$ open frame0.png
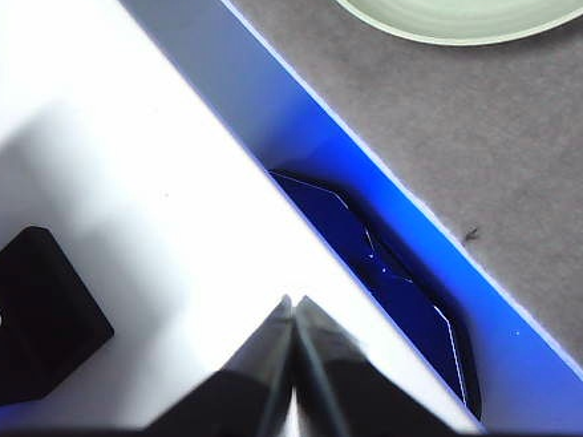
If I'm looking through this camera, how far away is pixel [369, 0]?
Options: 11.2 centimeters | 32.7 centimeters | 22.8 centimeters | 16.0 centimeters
32.7 centimeters

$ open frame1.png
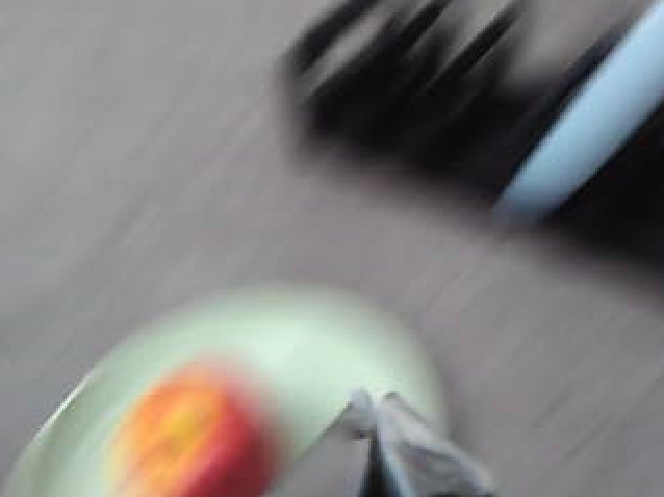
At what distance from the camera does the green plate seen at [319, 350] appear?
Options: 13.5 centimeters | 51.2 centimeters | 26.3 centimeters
51.2 centimeters

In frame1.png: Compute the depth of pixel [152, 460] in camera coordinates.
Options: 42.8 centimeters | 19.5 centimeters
42.8 centimeters

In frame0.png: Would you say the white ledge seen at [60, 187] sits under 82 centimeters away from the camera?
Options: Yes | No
Yes

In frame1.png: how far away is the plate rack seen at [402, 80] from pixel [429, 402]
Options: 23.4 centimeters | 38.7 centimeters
23.4 centimeters

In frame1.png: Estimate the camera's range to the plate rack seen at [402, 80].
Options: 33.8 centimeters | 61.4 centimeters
61.4 centimeters

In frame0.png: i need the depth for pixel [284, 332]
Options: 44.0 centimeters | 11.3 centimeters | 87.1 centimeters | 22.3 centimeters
11.3 centimeters

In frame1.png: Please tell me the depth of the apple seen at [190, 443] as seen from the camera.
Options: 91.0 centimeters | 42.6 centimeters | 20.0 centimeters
42.6 centimeters

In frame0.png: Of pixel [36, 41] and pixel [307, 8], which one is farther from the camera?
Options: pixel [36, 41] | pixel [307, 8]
pixel [36, 41]

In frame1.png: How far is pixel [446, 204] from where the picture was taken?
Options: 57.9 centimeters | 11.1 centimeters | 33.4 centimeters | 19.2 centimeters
57.9 centimeters

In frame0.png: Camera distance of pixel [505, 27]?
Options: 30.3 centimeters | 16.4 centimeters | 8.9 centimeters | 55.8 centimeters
30.3 centimeters

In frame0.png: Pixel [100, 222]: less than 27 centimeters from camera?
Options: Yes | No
No

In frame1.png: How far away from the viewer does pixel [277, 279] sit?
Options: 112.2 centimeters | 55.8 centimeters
55.8 centimeters

